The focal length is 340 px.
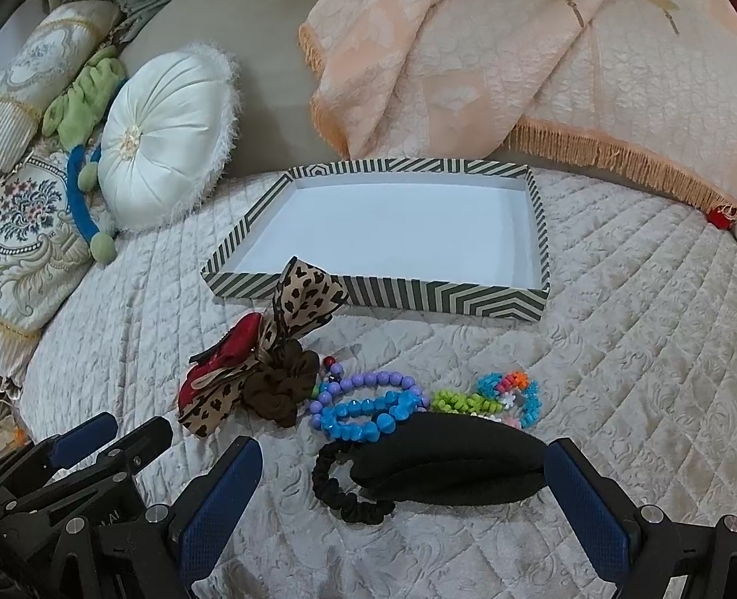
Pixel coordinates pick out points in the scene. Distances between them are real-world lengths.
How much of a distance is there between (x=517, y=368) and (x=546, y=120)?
355 mm

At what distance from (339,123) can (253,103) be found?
0.20m

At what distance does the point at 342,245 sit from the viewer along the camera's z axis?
35.9 centimetres

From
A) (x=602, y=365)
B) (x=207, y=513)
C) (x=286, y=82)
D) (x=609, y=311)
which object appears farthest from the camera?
(x=286, y=82)

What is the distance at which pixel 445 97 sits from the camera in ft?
1.35

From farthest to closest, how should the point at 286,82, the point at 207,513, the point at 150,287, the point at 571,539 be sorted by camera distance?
1. the point at 286,82
2. the point at 150,287
3. the point at 571,539
4. the point at 207,513

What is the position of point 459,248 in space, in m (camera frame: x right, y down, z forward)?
(0.088, -0.052, 0.322)

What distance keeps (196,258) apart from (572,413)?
47.1 cm

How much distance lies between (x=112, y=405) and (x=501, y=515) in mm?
371

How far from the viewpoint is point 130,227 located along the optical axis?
0.55 m

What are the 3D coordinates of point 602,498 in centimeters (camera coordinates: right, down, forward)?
(5.9, 4.9, 6.0)

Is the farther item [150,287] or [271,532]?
[150,287]

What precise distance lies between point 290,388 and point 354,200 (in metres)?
0.28

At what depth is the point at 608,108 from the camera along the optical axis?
31.9 cm

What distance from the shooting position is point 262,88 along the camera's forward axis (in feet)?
1.72

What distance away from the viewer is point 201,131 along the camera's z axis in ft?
1.53

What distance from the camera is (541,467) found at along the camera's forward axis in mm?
129

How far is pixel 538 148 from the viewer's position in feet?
1.31

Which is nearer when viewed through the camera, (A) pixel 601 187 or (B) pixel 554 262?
(B) pixel 554 262

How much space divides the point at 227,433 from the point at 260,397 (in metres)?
0.05

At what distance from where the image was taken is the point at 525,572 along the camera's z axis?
0.12 metres

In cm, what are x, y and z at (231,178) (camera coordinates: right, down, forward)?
(-29.3, -26.3, 64.9)

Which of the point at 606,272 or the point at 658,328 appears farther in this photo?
the point at 606,272
